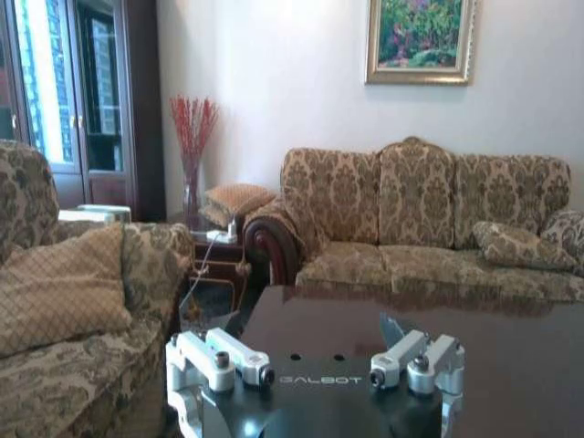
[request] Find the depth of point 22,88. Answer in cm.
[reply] 241.9cm.
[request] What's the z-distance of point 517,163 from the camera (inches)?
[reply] 82.4in.
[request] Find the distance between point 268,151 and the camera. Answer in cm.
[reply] 261.0cm.
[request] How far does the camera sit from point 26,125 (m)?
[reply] 2.459m.
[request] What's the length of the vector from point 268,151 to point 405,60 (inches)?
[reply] 49.4in.
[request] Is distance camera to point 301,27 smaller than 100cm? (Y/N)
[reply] N.
